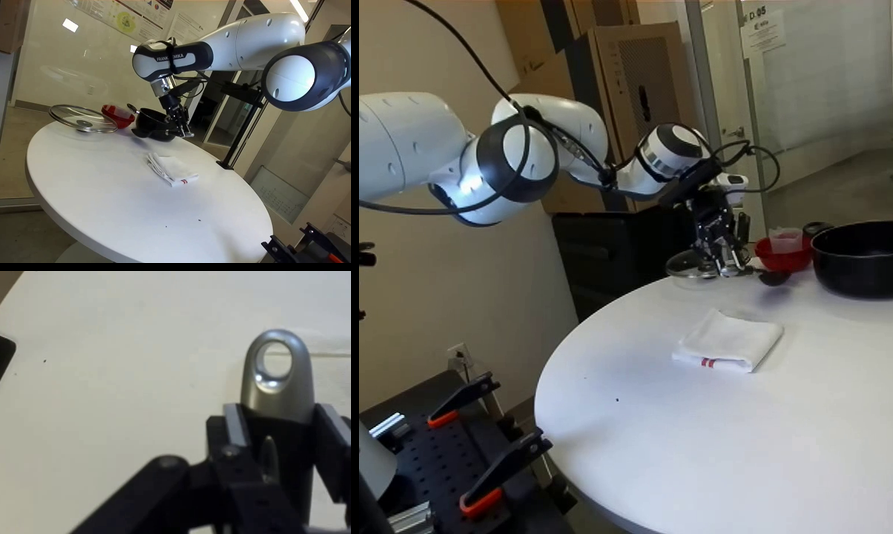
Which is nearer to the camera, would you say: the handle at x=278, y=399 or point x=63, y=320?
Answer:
the handle at x=278, y=399
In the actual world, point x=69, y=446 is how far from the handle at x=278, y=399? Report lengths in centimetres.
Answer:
29.8 cm
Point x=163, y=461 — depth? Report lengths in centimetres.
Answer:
12.0 cm
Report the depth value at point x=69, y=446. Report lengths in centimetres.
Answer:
41.6 cm
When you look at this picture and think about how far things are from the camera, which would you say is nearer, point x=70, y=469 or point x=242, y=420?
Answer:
point x=242, y=420
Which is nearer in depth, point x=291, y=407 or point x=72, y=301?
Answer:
point x=291, y=407
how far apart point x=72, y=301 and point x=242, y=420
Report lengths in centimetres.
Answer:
37.4 cm
